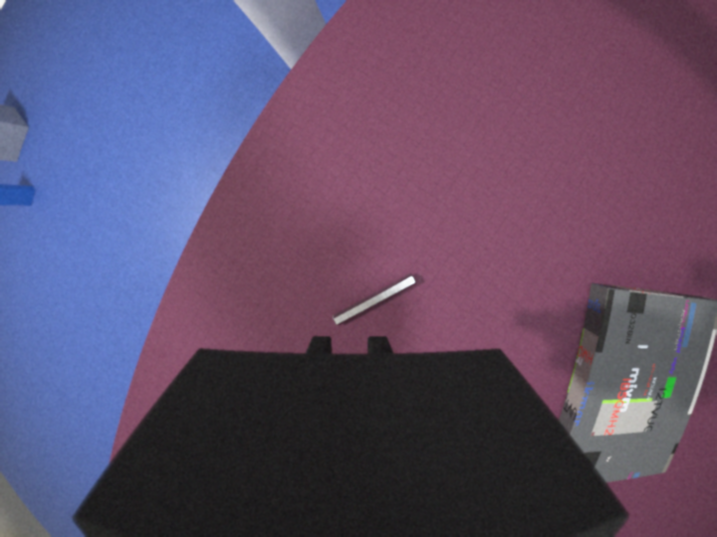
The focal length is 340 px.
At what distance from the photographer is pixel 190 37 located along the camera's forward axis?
96.3cm

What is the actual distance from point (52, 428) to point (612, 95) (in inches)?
105.25

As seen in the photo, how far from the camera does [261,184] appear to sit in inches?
10.52

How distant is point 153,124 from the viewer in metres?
1.017

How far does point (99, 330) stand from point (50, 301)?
0.444 m

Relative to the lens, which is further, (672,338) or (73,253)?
(73,253)

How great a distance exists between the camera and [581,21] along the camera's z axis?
20.6 cm

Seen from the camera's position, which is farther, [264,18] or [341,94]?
[264,18]

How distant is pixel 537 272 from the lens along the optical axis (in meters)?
0.239

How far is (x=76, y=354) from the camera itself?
1207mm

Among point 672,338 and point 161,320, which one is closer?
point 672,338

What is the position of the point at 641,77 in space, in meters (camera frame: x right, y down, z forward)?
(0.259, -0.175, 0.202)

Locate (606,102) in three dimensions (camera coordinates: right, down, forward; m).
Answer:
(0.211, -0.141, 0.213)

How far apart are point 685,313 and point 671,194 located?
0.106m

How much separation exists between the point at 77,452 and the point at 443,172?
2.346 m

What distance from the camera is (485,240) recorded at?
244 millimetres

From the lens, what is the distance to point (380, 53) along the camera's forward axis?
241mm
